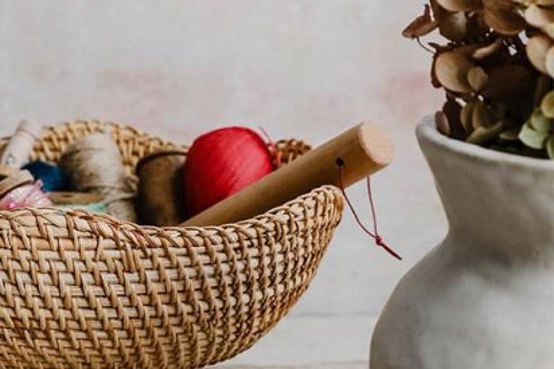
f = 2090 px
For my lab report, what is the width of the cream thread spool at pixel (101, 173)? 3.2 cm
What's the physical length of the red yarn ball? 5.2 cm
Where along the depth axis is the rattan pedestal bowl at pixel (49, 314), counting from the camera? 98.1 cm
